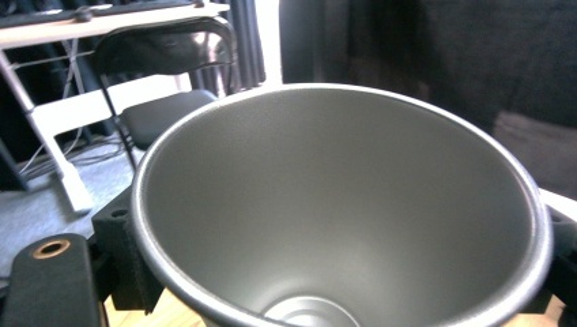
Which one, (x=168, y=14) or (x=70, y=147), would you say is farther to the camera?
(x=70, y=147)

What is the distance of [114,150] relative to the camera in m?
1.81

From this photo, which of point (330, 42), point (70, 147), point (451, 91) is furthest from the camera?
point (70, 147)

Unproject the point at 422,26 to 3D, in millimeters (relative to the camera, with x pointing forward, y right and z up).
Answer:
(1167, 532, 546)

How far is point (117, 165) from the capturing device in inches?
65.86

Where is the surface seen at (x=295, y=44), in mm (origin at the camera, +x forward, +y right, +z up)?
(1384, 34, 561)

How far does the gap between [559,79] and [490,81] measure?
0.618 feet

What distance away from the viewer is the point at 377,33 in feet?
4.35

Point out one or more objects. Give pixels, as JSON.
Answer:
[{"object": "cup", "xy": [340, 218]}]

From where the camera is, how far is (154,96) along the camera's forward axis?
163.7 centimetres

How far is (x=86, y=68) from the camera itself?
163.6cm

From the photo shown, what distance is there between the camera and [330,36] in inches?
54.56

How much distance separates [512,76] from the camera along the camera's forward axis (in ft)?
3.32

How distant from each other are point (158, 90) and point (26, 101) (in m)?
0.57

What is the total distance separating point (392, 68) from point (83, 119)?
1.55m

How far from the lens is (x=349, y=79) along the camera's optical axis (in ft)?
5.09

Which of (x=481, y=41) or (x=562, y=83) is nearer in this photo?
(x=562, y=83)

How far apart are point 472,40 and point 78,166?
202.4 centimetres
